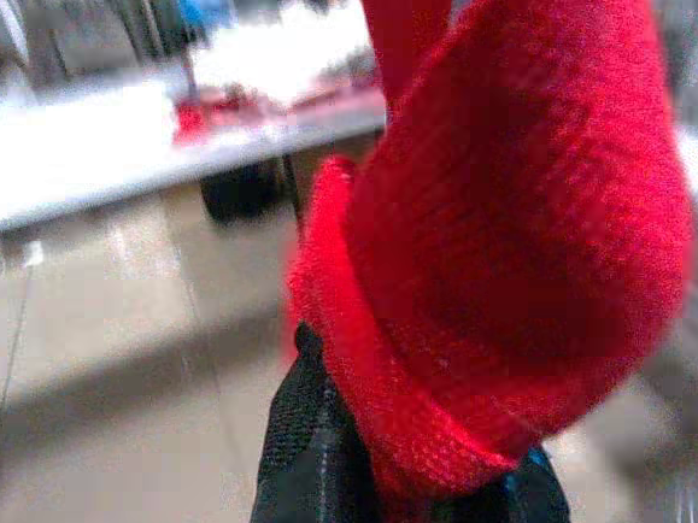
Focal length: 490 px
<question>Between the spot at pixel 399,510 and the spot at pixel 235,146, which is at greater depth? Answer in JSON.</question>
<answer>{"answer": "spot at pixel 235,146"}</answer>
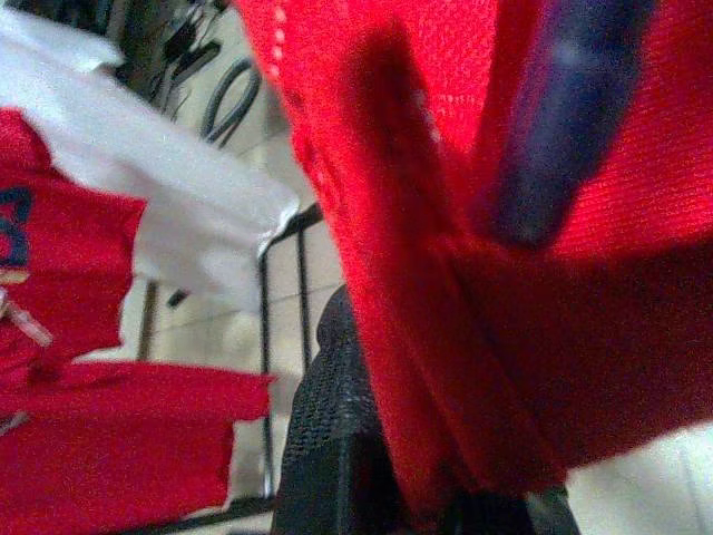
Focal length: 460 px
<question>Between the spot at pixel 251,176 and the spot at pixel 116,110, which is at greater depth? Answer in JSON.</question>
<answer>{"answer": "spot at pixel 251,176"}</answer>
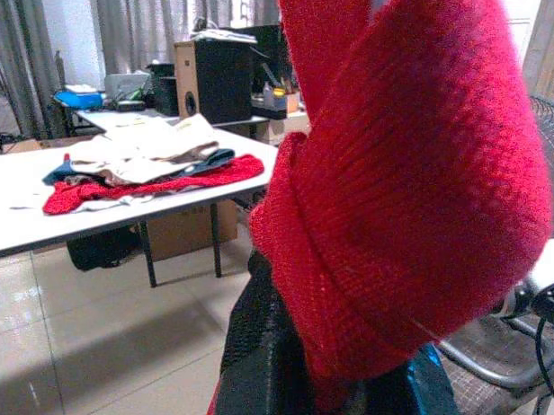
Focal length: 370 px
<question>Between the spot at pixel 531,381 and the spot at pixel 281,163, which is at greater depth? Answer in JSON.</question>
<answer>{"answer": "spot at pixel 531,381"}</answer>
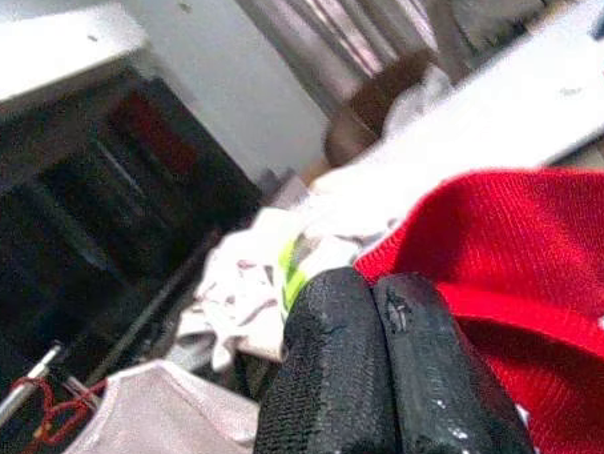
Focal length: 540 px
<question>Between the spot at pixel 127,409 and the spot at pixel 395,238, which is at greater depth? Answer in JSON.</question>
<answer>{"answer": "spot at pixel 127,409"}</answer>
